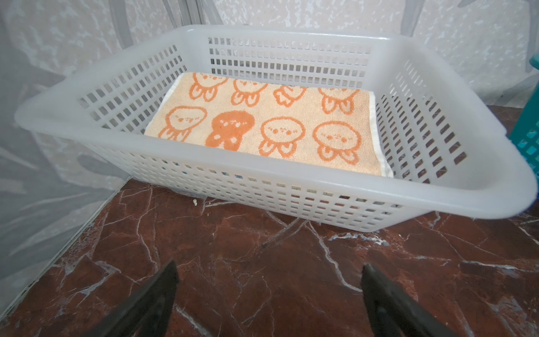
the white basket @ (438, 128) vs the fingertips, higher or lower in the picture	higher
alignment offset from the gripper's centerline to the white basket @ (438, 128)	right: 13.7 cm and up: 4.7 cm
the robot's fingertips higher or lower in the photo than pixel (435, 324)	higher
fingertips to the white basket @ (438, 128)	16.8 cm
